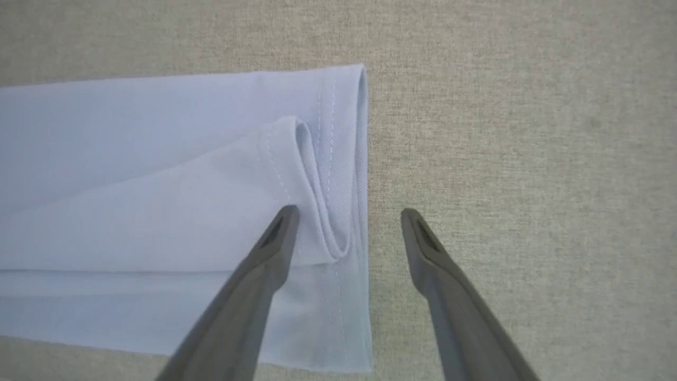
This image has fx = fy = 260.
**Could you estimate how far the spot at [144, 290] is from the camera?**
Around 13.4 centimetres.

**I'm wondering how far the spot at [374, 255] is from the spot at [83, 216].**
Just about 14.3 centimetres.

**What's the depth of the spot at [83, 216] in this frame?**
It's roughly 12.3 centimetres from the lens.

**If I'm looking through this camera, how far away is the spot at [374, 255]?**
The spot at [374, 255] sits about 12.5 centimetres away.

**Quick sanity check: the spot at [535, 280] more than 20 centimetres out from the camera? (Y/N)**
N.

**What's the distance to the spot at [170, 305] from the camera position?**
Roughly 13.4 centimetres from the viewpoint.

